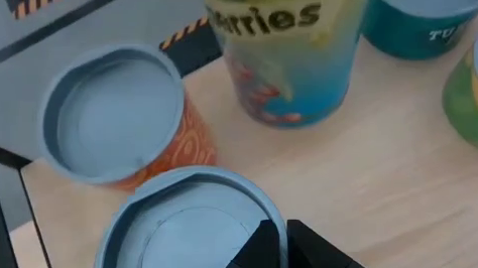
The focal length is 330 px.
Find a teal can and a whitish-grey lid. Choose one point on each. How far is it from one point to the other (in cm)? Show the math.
Teal can: pixel (414, 24), depth ≈ 16.1 cm
Whitish-grey lid: pixel (112, 111), depth ≈ 14.1 cm
Gap in the image plane ≈ 14.9 cm
Depth gap = 16.1 - 14.1 = 2.0 cm
Total distance = sqrt(gap in the image plane^2 + depth gap^2) = sqrt(14.9^2 + 2.0^2) = 15.0 cm
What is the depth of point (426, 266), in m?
0.15
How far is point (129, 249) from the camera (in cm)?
11.1
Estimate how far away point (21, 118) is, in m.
1.35
